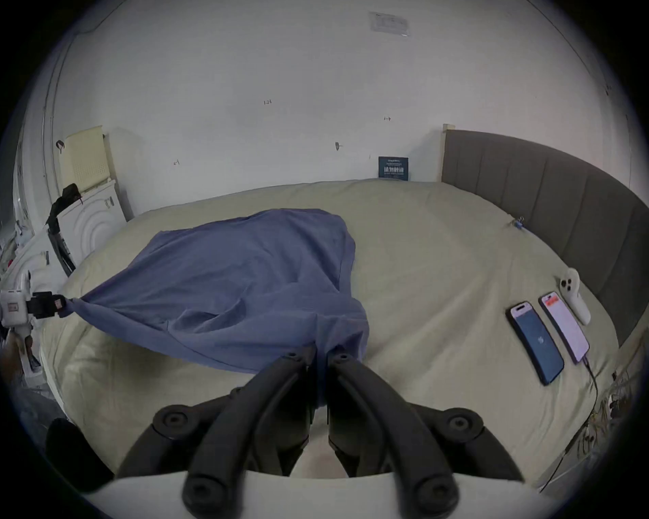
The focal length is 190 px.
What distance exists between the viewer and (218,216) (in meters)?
0.626

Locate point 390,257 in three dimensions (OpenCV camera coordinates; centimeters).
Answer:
(12.3, -0.5, 34.7)

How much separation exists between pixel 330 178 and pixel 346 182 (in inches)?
6.20

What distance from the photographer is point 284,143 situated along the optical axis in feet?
2.833

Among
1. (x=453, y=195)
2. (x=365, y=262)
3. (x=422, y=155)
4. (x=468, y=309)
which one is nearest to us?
(x=468, y=309)

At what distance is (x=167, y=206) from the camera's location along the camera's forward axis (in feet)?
3.263

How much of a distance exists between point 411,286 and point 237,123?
107.3cm

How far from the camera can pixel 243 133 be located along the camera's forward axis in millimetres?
812

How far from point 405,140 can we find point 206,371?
117.9cm

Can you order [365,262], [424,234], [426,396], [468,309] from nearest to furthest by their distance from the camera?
[426,396], [468,309], [365,262], [424,234]

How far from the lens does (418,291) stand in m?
0.271

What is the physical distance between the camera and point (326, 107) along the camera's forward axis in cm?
76.6

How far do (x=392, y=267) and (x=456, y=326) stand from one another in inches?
5.77

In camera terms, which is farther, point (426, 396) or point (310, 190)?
point (310, 190)

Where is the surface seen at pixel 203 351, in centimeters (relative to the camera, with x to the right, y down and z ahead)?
(-12.1, 9.2, 15.5)

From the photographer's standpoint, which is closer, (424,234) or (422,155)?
(424,234)

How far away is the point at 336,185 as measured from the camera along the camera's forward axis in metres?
0.815

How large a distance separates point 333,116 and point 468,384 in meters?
1.075

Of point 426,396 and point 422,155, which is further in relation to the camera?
point 422,155

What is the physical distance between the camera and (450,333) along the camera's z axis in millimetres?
205

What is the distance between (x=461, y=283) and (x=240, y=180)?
3.572ft

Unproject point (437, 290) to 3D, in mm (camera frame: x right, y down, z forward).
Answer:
(175, 49, 267)

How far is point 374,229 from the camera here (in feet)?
1.432
